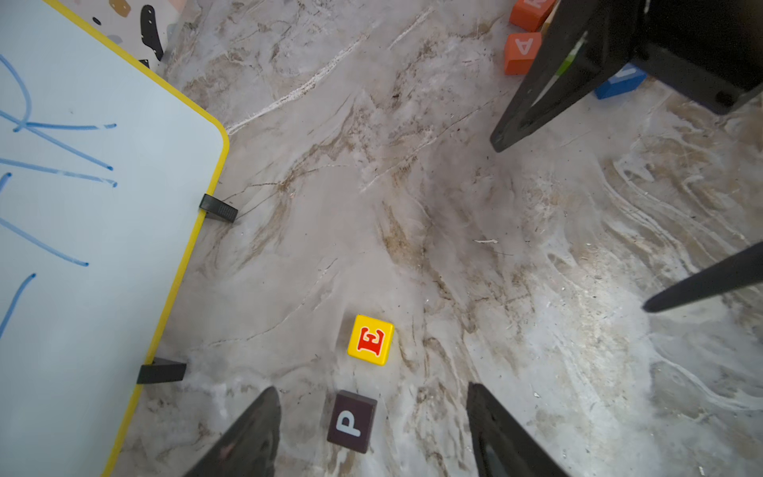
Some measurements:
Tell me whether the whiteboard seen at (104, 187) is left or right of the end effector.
Relative to my fingers, the whiteboard is on my left.

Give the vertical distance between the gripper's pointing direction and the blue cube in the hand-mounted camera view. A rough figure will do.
In the end effector's frame, the blue cube's up/down displacement from the approach line is 104 millimeters up.

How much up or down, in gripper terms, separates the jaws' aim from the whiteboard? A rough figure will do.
Seen from the wrist camera, the whiteboard sits off the gripper axis vertically, at 38 millimeters up.

